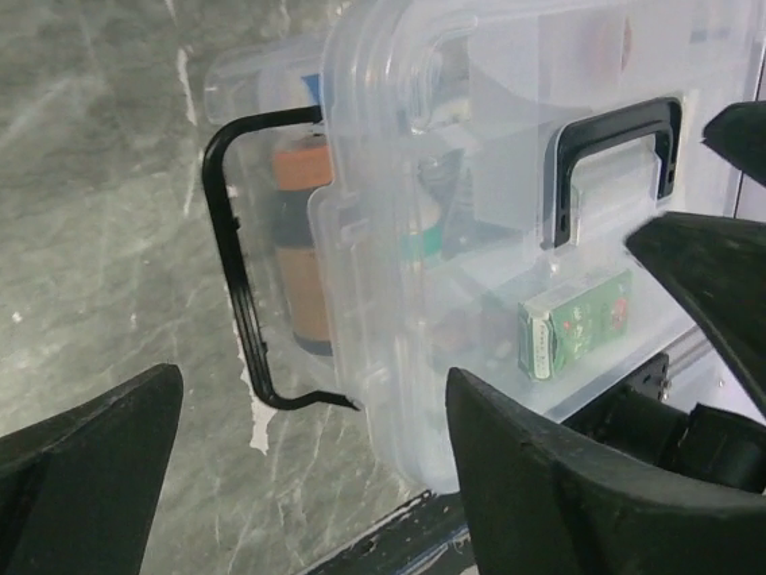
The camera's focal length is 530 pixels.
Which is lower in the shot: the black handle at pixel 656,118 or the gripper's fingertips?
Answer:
the gripper's fingertips
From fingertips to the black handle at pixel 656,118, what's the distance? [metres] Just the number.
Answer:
0.158
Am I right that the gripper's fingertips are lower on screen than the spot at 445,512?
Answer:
no
